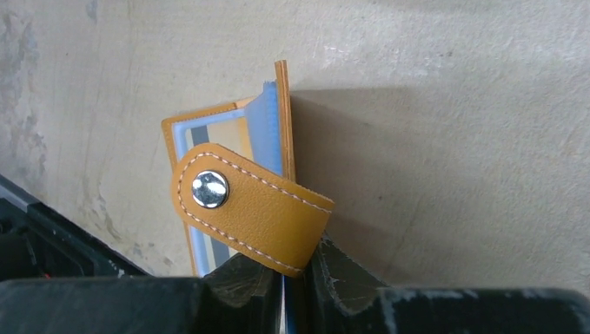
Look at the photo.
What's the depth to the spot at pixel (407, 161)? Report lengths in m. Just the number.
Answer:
0.152
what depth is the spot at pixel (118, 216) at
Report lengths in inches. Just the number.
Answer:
11.3
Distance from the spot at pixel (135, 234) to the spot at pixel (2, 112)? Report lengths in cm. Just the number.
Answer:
24.8
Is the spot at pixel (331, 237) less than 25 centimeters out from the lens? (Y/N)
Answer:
Y.
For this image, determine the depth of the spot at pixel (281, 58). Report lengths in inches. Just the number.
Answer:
7.1
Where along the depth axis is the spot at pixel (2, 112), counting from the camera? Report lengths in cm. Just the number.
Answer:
39.5
